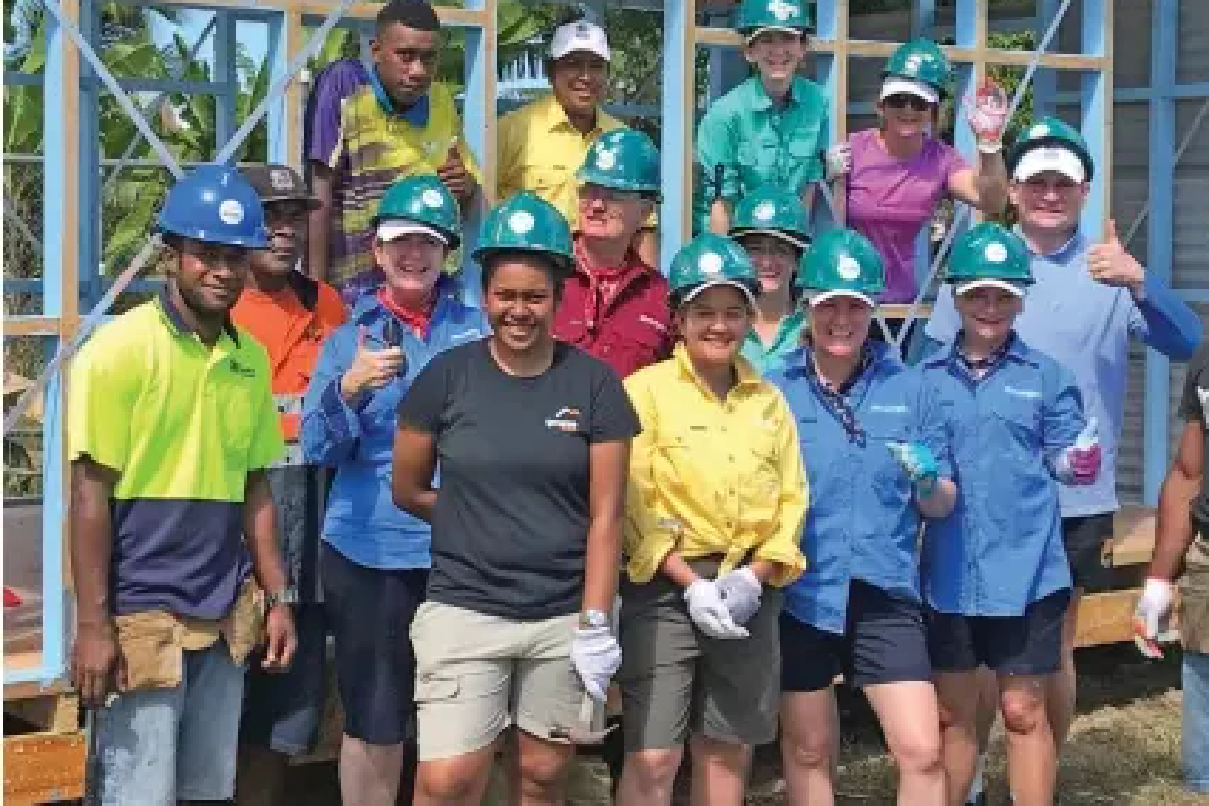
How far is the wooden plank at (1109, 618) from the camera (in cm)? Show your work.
Endpoints: (1076, 619), (1132, 619)
Physical size ≈ 20.2 cm
Size in pixels = 1132 - 1076 = 56 px
Focal length ≈ 2040 px
Distance = focal length * physical size / size in pixels = 2040 * 20.2 / 56 = 735.9 cm
